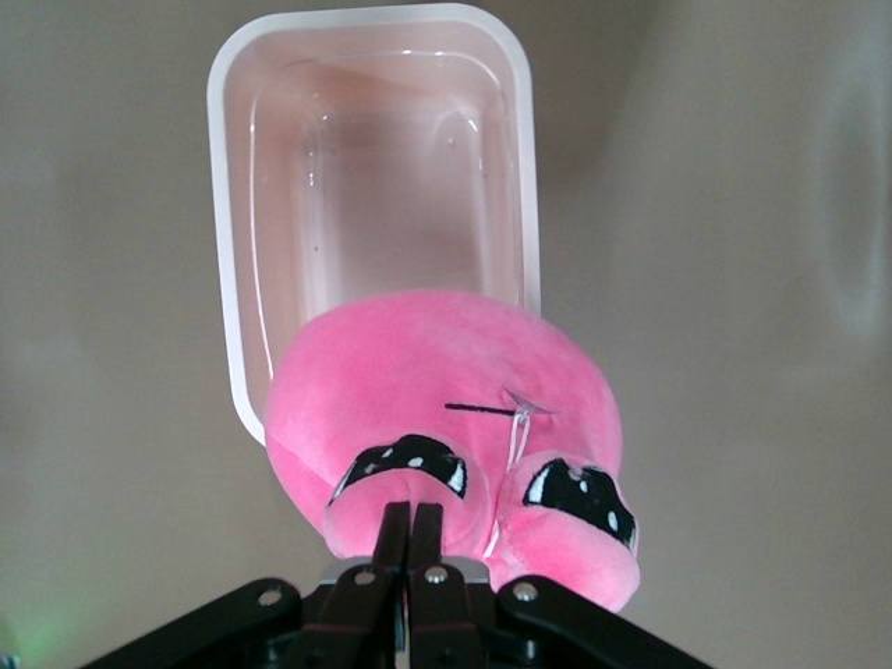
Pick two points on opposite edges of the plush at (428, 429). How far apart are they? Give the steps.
Real size ≈ 14.2 cm
Edge pixels: (270, 398), (618, 467)
Size in pixels = √((618 − 270)² + (467 − 398)²) = 355 px
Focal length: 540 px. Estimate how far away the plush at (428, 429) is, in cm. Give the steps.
Distance from the camera = focal length × real size ÷ size in pixels = 540 × 14.2 ÷ 355 = 21.6 cm
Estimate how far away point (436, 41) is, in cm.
40.9
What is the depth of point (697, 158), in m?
0.52
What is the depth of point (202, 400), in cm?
55.6
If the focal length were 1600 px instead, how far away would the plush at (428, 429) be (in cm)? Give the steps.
Distance from the camera = focal length × real size ÷ size in pixels = 1600 × 14.2 ÷ 355 = 64.0 cm
